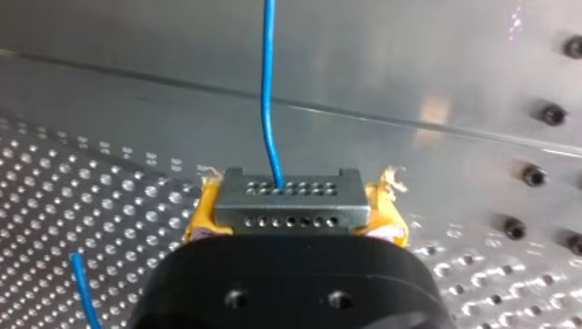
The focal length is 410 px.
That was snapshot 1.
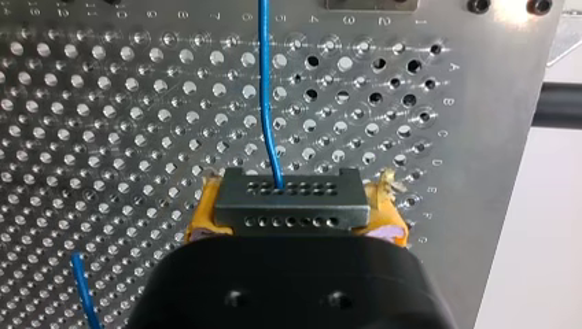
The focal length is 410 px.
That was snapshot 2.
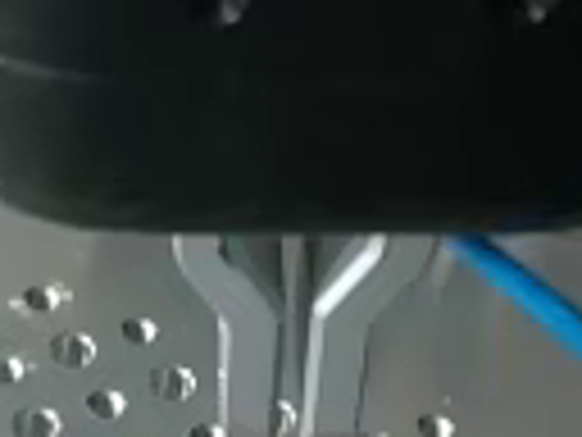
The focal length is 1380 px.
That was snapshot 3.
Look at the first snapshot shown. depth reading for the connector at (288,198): 11.9 centimetres
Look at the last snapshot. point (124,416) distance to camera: 25.0 centimetres
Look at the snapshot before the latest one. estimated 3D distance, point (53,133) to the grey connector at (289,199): 25.8 centimetres
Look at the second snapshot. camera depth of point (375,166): 27.5 centimetres
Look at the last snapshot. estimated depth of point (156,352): 26.3 centimetres
